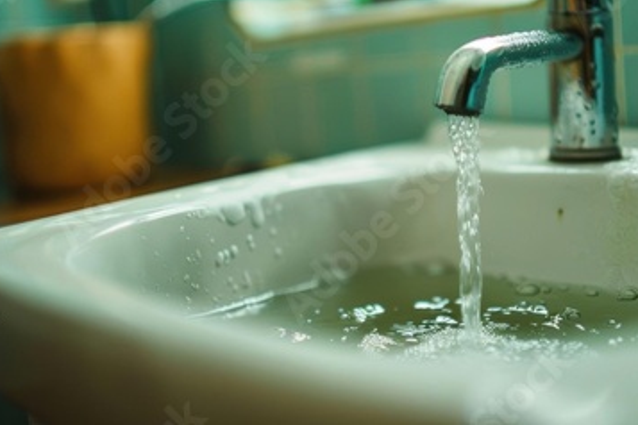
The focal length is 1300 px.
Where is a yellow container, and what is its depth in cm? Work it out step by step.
Location: (72, 104)
Endpoints: (20, 191), (120, 24)
Apparent size = √((120 − 20)² + (191 − 24)²) = 195 px
Real size ≈ 19.7 cm
Depth = focal length × real size / apparent size = 1300 × 19.7 / 195 = 131.3 cm
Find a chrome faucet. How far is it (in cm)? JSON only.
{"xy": [563, 56], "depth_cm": 89.2}
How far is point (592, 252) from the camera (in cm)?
88.4
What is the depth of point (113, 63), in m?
1.331
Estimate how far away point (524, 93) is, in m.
1.085
